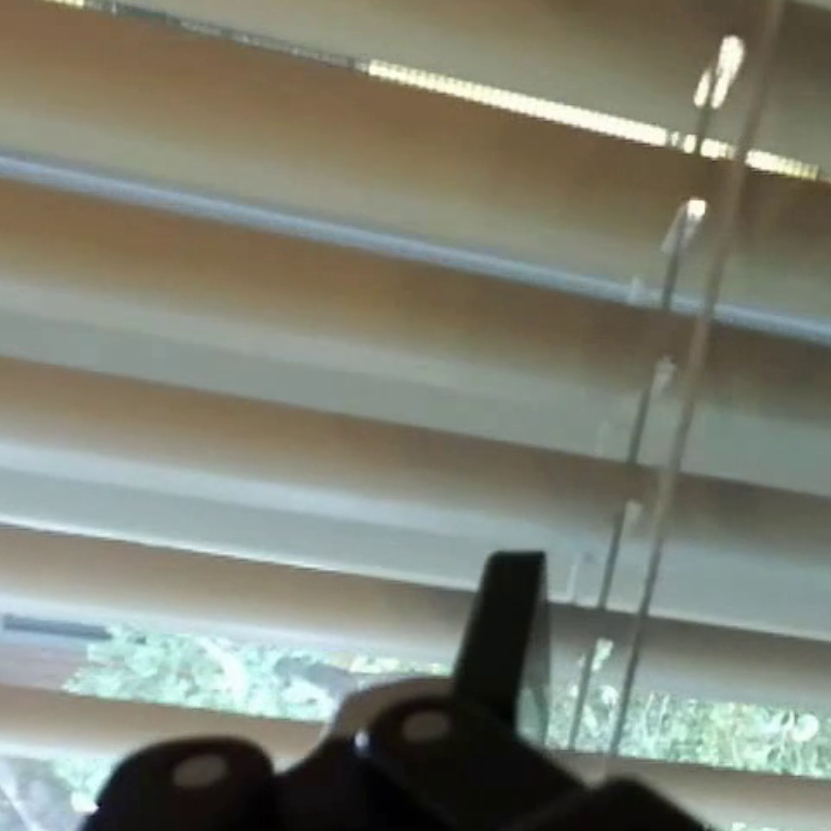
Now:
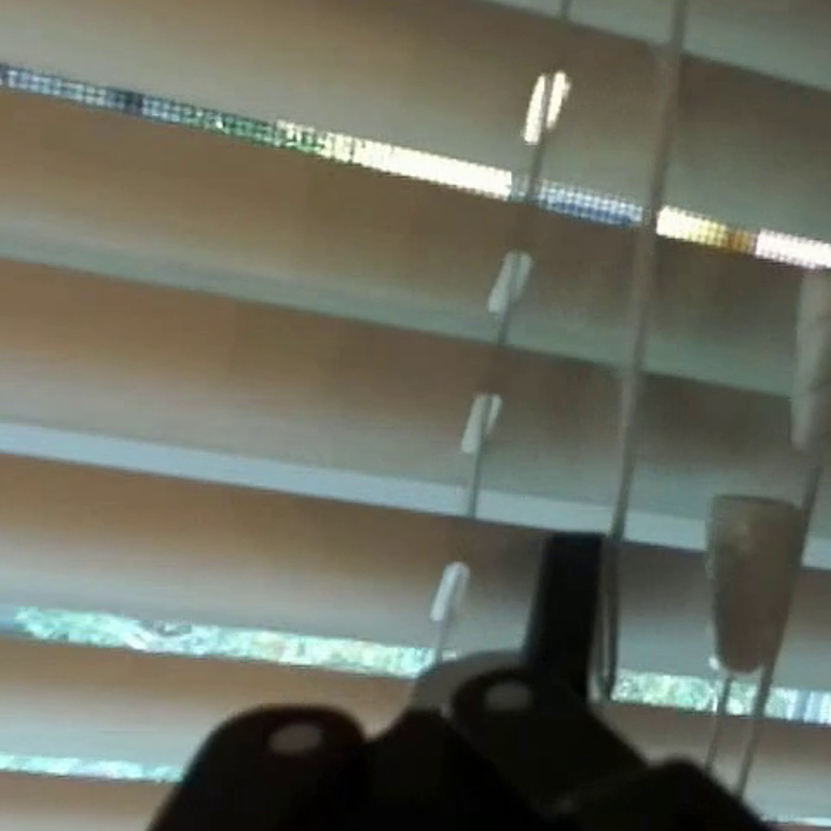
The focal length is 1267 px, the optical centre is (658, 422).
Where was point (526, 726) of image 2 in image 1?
on the gripper
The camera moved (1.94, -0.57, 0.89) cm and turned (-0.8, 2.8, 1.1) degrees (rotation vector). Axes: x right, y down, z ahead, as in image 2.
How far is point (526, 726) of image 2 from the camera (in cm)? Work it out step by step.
In image 1: it moves with the camera, so can't triangulate
Depth by eye ≈ 11.5 cm
